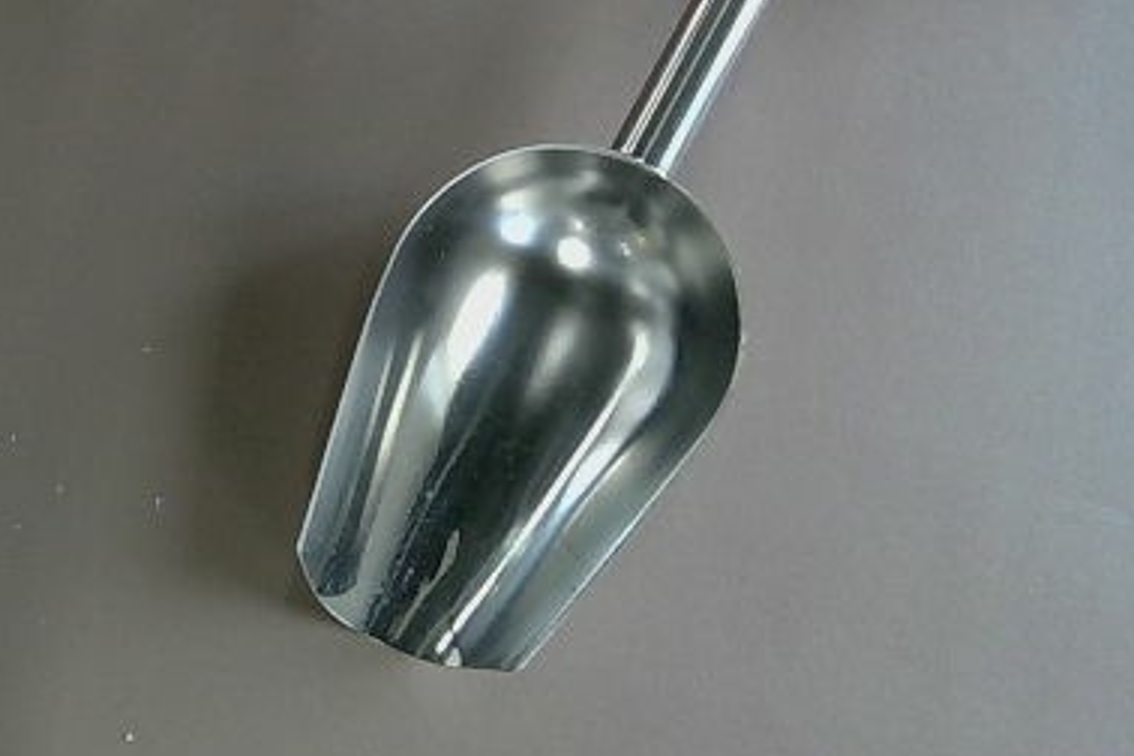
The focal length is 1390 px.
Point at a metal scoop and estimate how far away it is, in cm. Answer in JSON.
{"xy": [550, 340], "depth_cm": 38.4}
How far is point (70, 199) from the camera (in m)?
0.392
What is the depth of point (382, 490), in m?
0.375
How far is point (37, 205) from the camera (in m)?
0.391
